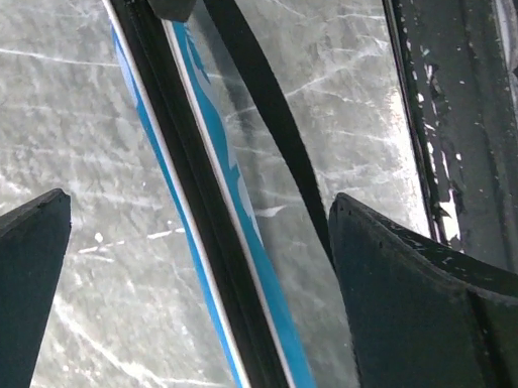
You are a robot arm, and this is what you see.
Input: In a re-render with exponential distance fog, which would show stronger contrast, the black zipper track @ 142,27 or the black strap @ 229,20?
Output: the black zipper track
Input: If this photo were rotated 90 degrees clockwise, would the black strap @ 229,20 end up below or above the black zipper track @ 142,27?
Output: below
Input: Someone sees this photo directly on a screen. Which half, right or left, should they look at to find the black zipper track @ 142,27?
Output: left
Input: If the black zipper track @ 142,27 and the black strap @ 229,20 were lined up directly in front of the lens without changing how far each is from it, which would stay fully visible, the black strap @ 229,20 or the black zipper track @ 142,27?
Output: the black zipper track
